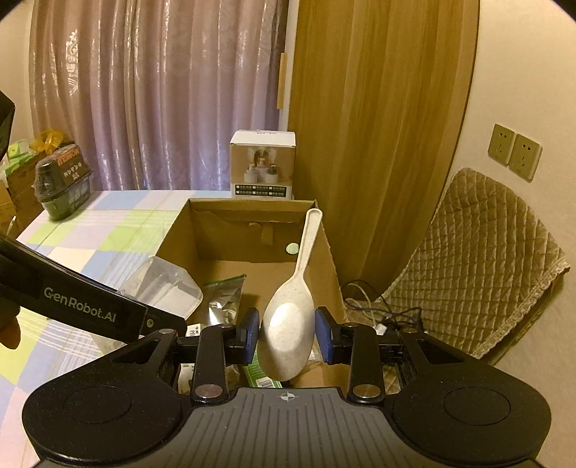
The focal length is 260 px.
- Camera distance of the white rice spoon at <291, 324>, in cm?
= 13.5
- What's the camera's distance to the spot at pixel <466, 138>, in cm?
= 60.0
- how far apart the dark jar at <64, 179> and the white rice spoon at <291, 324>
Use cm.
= 74.1
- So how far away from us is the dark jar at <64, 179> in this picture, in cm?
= 52.1
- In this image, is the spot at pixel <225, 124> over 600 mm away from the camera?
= yes
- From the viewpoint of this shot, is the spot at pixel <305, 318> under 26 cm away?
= yes
